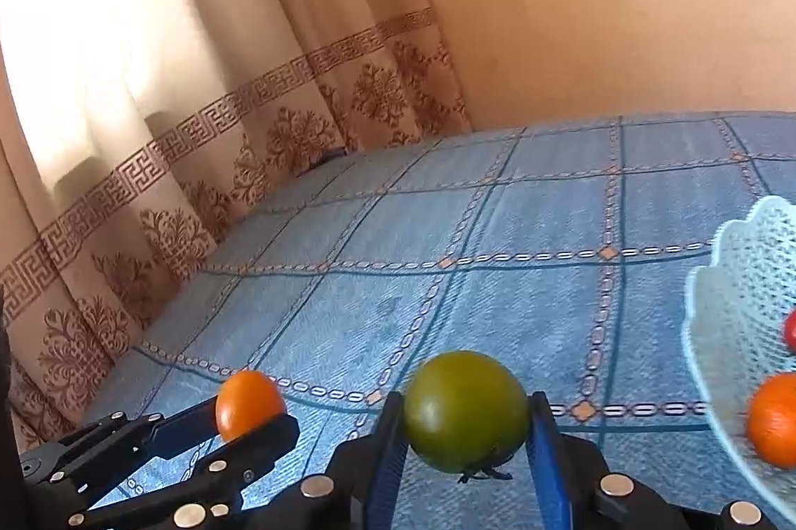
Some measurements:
Is the green fruit at (466,406)'s width under 6 cm? (Y/N)
Y

So how far away from us is the pale blue lattice basket in this picture? Report lengths in centimeters. Round it. Reply in plain English.
Relative to the camera, the pale blue lattice basket sits at a depth of 20 cm.

Of the two, the tomato at (247,399) and the green fruit at (466,406), which one is farther back? Reply in plain English.
Of the tomato at (247,399) and the green fruit at (466,406), the one sitting further away is the tomato.

